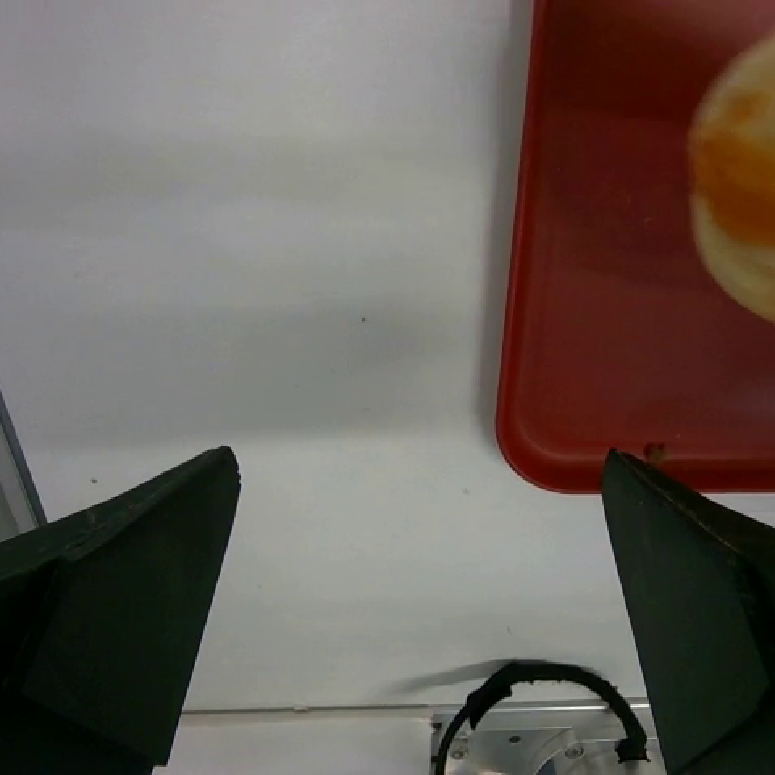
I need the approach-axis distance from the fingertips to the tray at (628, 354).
3.0 in
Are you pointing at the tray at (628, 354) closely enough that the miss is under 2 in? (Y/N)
N
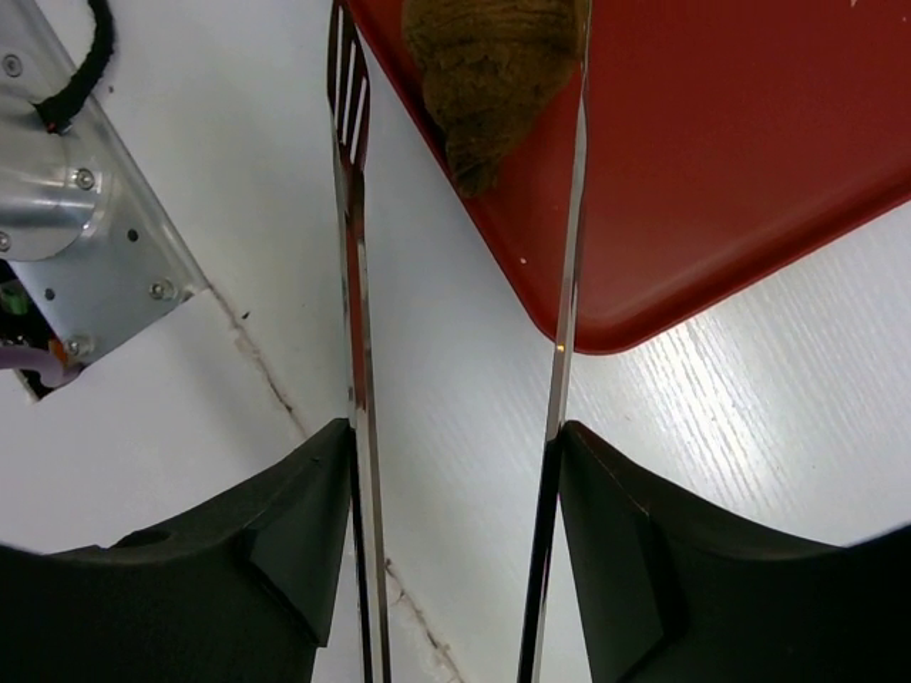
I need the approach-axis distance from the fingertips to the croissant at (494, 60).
5.1 in
